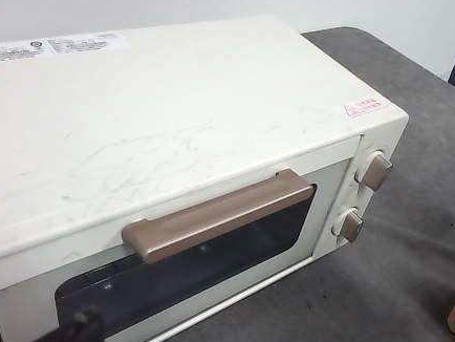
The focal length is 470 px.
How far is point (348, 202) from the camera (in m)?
0.480
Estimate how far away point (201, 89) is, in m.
0.388
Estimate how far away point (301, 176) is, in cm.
38.3
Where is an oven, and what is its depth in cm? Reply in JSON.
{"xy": [149, 143], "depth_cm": 32.4}
